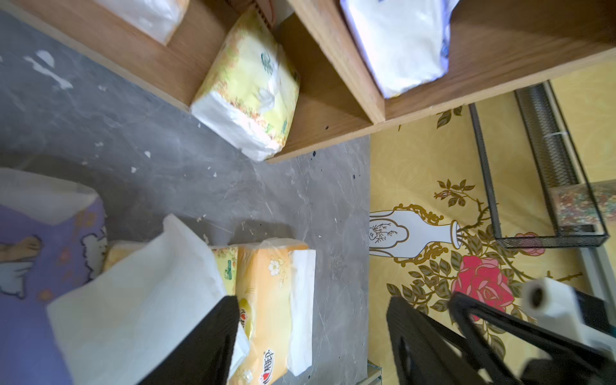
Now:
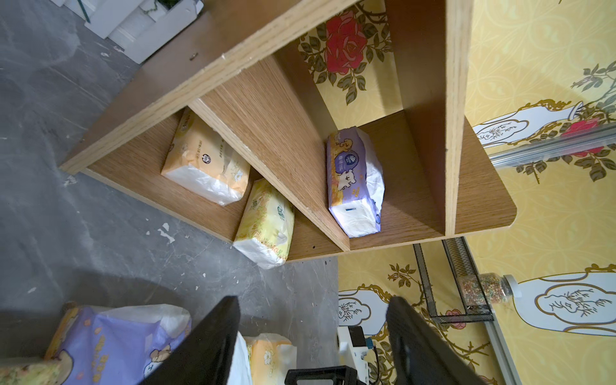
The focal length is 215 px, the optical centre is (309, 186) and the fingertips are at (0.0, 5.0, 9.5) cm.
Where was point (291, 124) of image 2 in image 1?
out of view
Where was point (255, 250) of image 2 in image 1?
[225, 120]
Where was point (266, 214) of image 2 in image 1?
[238, 57]
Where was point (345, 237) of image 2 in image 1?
[378, 96]
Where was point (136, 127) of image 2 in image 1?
out of view
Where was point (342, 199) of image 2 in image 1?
out of view
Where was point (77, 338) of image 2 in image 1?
out of view
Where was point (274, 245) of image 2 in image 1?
[257, 113]
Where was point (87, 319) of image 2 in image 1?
out of view
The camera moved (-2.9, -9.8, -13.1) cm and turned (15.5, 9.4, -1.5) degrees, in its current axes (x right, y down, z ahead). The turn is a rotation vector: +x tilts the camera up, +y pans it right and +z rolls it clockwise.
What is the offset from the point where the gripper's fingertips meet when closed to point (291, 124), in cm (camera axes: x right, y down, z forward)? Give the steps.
In image 1: out of view, so can't triangulate
Depth ≈ 26.4 cm
Right of the camera ≈ -2.2 cm
Down from the camera ≈ -7.2 cm
From the fingertips = (right, down, depth) − fingertips = (-2.2, -7.2, 26.4) − (0.0, 5.0, 9.5) = (-2.2, -12.2, 16.9) cm
Would closing now pinch that exact spot? no
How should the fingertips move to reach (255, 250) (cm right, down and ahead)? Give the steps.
In image 1: (225, 120)
Lens distortion: small, but non-square pixels can throw off triangulation
Depth ≈ 32.9 cm
Right of the camera ≈ -8.3 cm
Down from the camera ≈ 9.1 cm
From the fingertips = (right, down, depth) − fingertips = (-8.3, 9.1, 32.9) − (0.0, 5.0, 9.5) = (-8.3, 4.1, 23.4) cm
Would closing now pinch that exact spot? no
